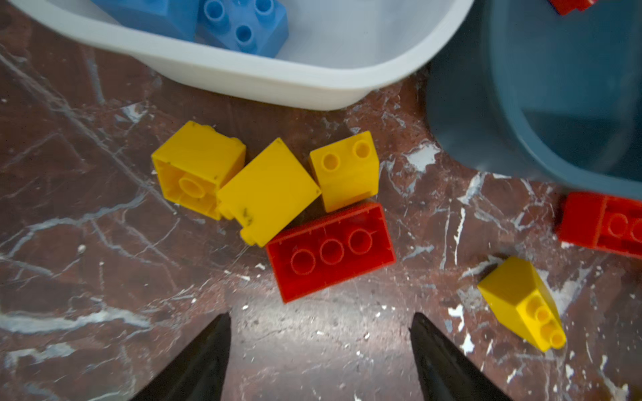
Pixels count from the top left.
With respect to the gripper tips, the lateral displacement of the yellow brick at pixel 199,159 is 5.6 cm to the left.
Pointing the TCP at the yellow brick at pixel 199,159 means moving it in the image up.
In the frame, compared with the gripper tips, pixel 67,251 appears higher.
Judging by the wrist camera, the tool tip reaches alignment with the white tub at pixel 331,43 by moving up.
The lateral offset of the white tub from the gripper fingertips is 0.7 cm to the right.
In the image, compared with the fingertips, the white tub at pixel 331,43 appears higher.
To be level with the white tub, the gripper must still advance 9.1 cm.
